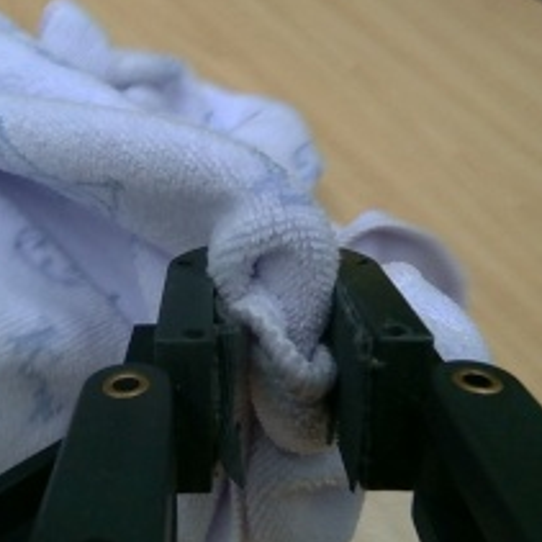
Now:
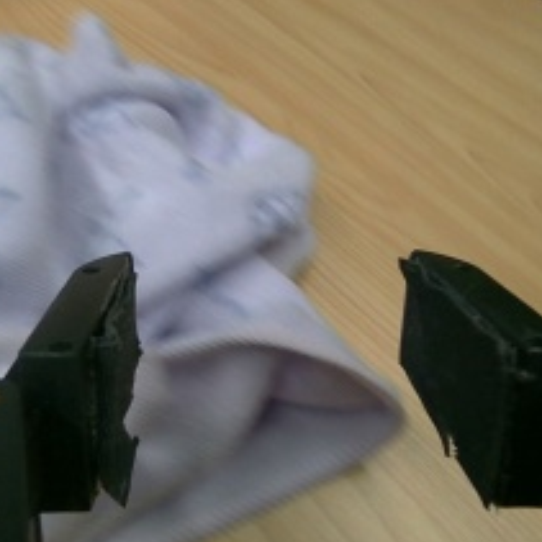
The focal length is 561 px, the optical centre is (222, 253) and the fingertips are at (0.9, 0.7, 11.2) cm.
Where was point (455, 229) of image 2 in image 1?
[437, 232]
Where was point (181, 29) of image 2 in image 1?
[171, 4]
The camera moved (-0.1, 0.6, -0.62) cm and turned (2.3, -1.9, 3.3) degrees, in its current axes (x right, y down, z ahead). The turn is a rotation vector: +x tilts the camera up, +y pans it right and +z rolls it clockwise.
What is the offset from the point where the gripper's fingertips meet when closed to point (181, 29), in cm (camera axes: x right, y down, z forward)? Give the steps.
Same point in image 1: (171, 4)
Lens distortion: small
With the camera's turn undone = (171, 4) rotated by (-2.3, 1.9, -3.3) degrees = (177, 34)
Shift in y = 34 - 29 = 5 px, too small to triangulate
Depth by eye ≈ 33.2 cm
Right of the camera ≈ -2.5 cm
Down from the camera ≈ -13.4 cm
From the fingertips = (right, down, depth) - fingertips = (-2.5, -13.4, 33.2) - (0.9, 0.7, 11.2) = (-3.4, -14.1, 22.0) cm
If I closed now, would that point be between the fingertips? no
